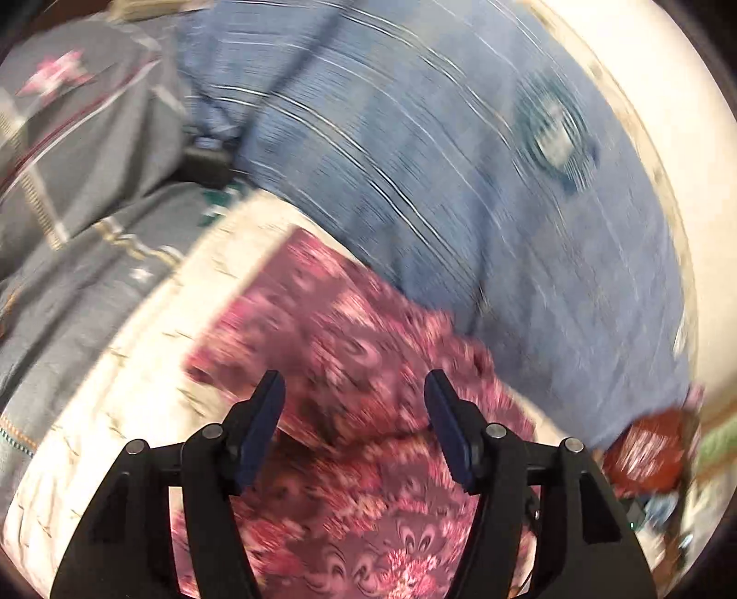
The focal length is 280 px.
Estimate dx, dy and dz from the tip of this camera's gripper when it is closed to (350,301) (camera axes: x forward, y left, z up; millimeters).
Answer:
(148, 6, 36)

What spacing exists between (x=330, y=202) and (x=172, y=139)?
202 millimetres

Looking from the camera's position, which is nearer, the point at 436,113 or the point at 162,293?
the point at 162,293

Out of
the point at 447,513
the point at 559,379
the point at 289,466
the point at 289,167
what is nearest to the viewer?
the point at 289,466

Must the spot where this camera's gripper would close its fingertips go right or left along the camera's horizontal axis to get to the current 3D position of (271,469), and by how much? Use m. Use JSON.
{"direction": "left", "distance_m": 0.057}

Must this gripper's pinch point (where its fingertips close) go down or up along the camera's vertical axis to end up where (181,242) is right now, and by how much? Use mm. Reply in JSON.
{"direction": "up", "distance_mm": 89}

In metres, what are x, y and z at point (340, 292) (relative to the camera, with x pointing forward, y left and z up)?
(0.275, 0.016, 0.009)

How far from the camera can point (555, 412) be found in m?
0.411

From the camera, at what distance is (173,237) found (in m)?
0.216

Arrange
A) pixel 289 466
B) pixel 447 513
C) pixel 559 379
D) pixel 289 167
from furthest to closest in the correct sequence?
pixel 559 379 > pixel 289 167 > pixel 447 513 > pixel 289 466

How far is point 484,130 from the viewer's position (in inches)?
9.42

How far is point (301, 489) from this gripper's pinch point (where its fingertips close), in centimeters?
10.7

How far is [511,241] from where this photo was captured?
29.3cm

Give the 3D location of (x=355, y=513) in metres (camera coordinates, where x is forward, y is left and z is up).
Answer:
(0.170, 0.001, -0.160)

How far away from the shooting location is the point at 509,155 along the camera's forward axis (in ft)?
0.812

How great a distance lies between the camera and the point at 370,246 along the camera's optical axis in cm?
32.1

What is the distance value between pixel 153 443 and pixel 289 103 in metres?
0.339

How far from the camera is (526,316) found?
337mm

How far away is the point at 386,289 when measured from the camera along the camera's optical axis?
1.087 ft

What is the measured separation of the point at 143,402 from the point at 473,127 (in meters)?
0.382

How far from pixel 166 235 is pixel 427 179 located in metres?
0.268

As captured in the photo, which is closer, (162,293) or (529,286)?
(162,293)

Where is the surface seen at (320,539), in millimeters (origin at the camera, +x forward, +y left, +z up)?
(143, 25, -164)

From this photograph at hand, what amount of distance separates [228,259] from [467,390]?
31.9cm

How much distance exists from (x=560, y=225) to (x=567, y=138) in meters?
0.110

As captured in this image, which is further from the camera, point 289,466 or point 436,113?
point 436,113

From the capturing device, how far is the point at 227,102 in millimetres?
239
